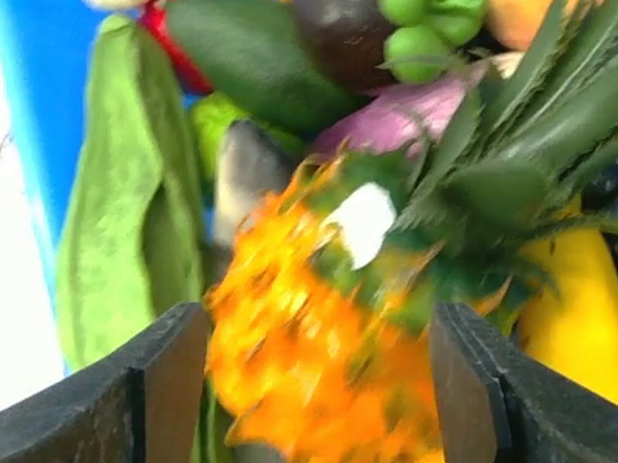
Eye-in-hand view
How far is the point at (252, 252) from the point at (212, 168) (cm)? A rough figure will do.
approx 11 cm
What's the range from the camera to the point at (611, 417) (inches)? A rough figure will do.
Close to 3 in.
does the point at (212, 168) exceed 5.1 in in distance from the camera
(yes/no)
Yes
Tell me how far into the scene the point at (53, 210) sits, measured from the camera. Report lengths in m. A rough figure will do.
0.30 m, roughly.
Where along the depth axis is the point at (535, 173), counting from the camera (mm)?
163 mm from the camera.
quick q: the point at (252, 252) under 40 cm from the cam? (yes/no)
Yes
